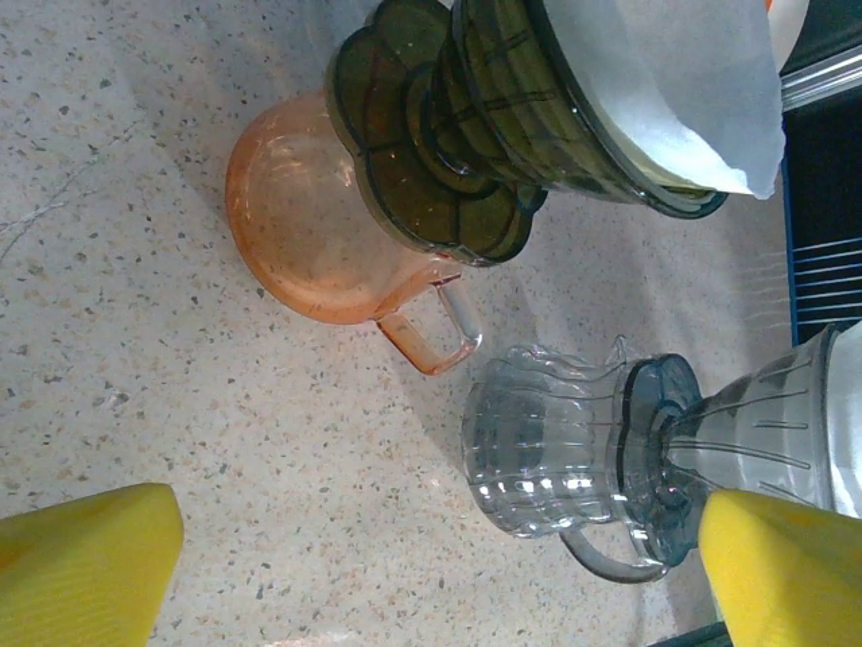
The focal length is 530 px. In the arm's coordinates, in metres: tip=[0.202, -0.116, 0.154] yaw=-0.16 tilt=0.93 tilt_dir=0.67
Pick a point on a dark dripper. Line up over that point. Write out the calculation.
Dark dripper: pixel (539, 121)
Going straight down, the gripper lands at: (186, 457)
Gap right in the picture ≈ 0.023 m
Gap up in the picture ≈ 0.081 m
Picture right, in the arm's axes = (cos(yaw), sin(yaw)) = (cos(-0.16), sin(-0.16)) = (0.987, -0.159)
Picture up, in the arm's axes = (-sin(yaw), cos(yaw)) = (0.159, 0.987)
Move = gap right × picture right + gap up × picture up = 0.023 × (0.987, -0.159) + 0.081 × (0.159, 0.987) = (0.036, 0.076) m
Target = tip + move = (0.202, -0.116) + (0.036, 0.076) = (0.238, -0.040) m
Distance to move = √(0.036² + 0.076²) = 0.084 m
Lined up to begin with (within 0.02 m)? 0.084 ≥ 0.02, so no
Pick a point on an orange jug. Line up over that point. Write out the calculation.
Orange jug: pixel (310, 229)
Going straight down, the gripper lands at: (186, 457)
Gap right in the picture ≈ 0.044 m
Gap up in the picture ≈ 0.098 m
Picture right, in the arm's axes = (cos(yaw), sin(yaw)) = (cos(-0.16), sin(-0.16)) = (0.987, -0.159)
Picture up, in the arm's axes = (-sin(yaw), cos(yaw)) = (0.159, 0.987)
Move = gap right × picture right + gap up × picture up = 0.044 × (0.987, -0.159) + 0.098 × (0.159, 0.987) = (0.059, 0.090) m
Target = tip + move = (0.202, -0.116) + (0.059, 0.090) = (0.261, -0.026) m
Distance to move = √(0.059² + 0.090²) = 0.108 m
Lined up to begin with (within 0.02 m)? 0.108 ≥ 0.02, so no
